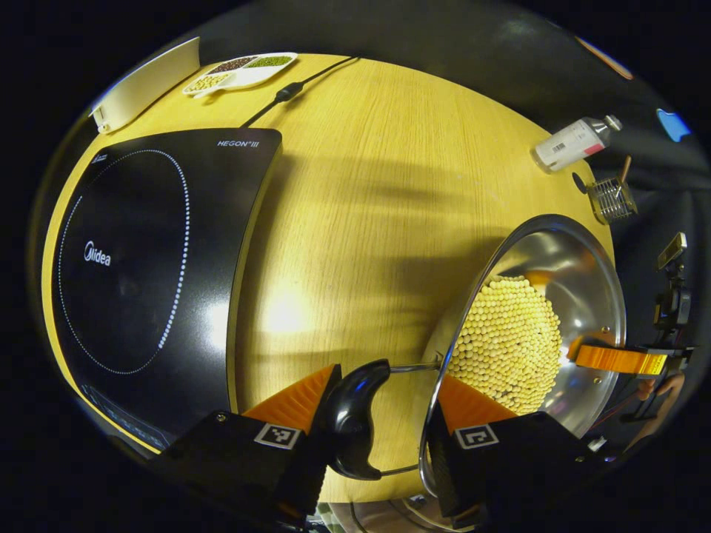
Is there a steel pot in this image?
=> yes
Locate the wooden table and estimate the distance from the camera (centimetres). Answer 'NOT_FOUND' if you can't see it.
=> [379, 185], 20.2 cm
